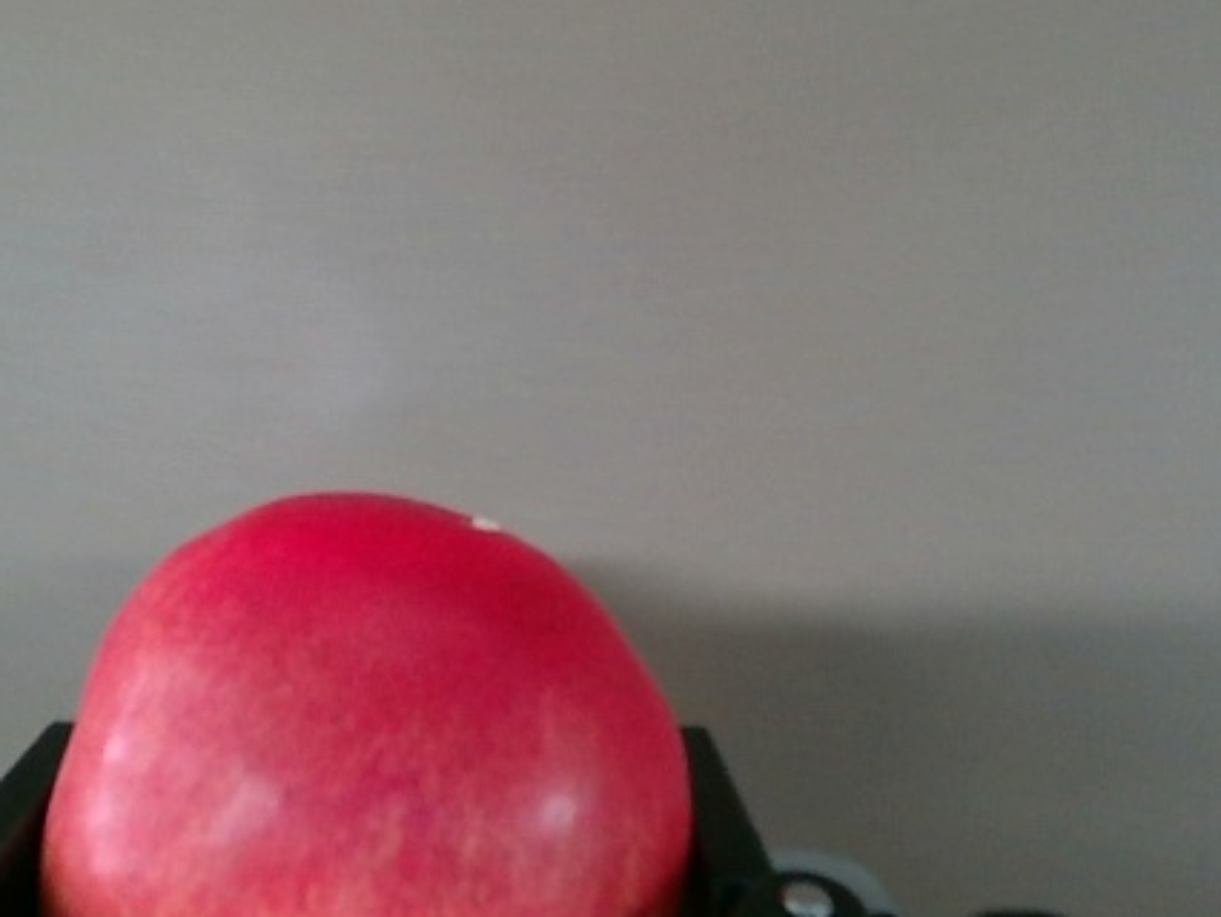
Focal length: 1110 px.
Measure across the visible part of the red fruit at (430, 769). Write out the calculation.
Real span ≈ 6.7 cm
Endpoints: (64, 769), (683, 769)
Apparent span = 683 - 64 = 619 px
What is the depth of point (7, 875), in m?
0.121
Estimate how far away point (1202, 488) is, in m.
0.209
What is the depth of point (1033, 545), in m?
0.211
